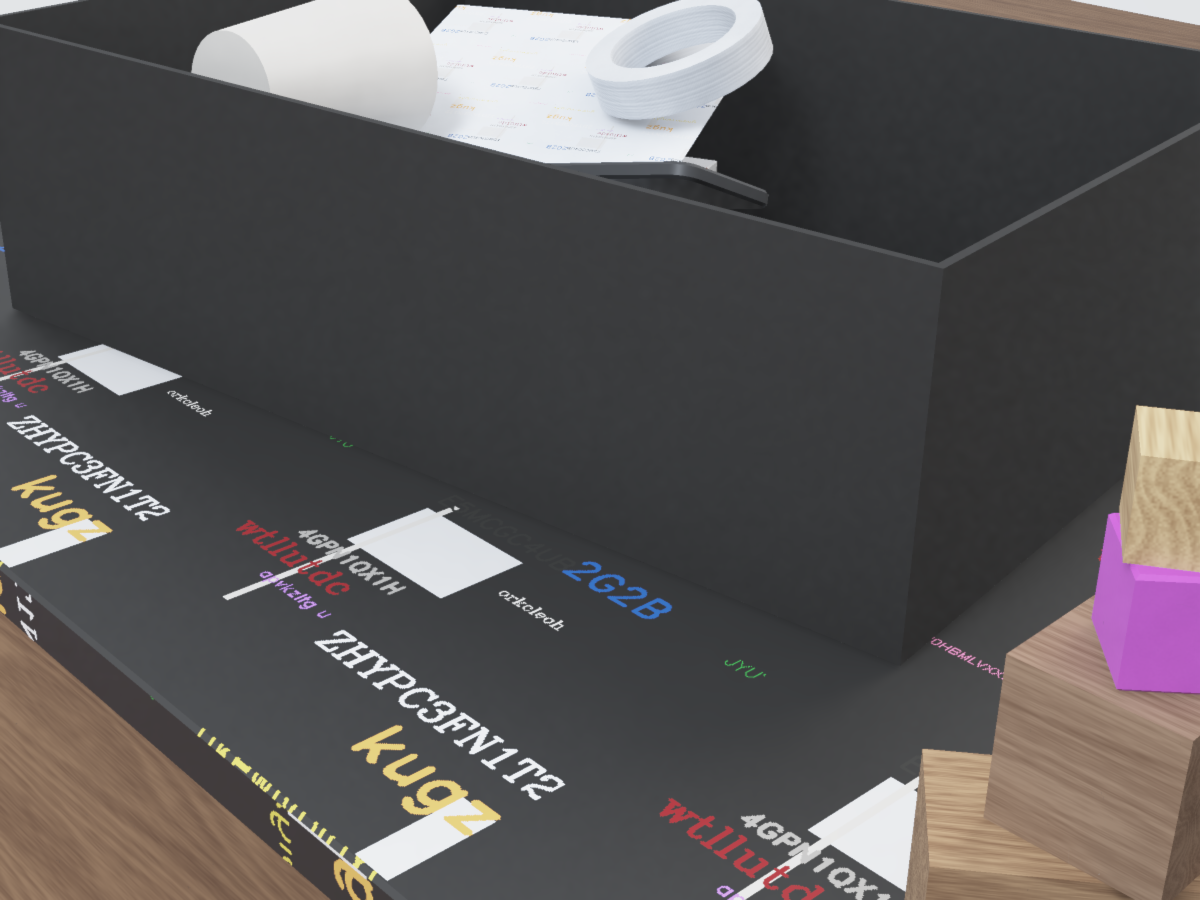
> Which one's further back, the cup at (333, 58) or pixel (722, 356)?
cup at (333, 58)
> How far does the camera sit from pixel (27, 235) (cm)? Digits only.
100
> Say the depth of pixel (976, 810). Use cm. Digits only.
52
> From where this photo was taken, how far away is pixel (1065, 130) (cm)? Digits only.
101
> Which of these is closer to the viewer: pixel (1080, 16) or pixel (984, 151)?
pixel (984, 151)
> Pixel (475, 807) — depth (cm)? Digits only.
62
